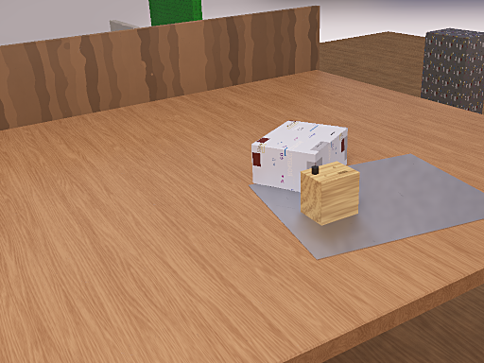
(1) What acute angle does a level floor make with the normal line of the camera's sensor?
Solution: 24 degrees
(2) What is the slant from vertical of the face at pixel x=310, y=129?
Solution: 90 degrees
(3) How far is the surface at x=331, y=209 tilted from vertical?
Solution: 0 degrees
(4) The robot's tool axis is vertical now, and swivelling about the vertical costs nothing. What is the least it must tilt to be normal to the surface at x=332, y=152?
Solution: 90 degrees
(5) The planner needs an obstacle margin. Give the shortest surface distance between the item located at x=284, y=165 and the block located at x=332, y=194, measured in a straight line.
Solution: 3 centimeters
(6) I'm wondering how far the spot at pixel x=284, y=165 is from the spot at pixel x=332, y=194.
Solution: 13 centimeters
